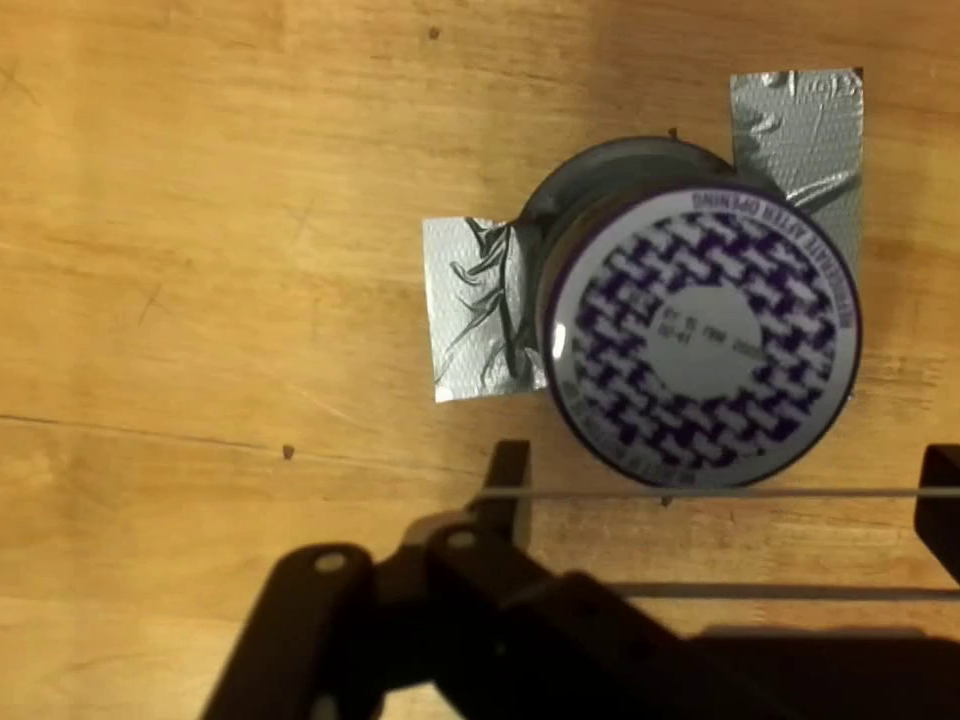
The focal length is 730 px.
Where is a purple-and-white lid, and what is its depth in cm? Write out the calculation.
Pixel: (703, 336)
Edges: (548, 359), (859, 316)
Size in pixels = sqrt((859 - 548)^2 + (359 - 316)^2) = 314 px
Actual size ≈ 6.2 cm
Depth = focal length * actual size / size in pixels = 730 * 6.2 / 314 = 14.4 cm
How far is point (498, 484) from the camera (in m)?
0.134
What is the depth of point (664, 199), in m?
0.138
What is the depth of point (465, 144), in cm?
26.7
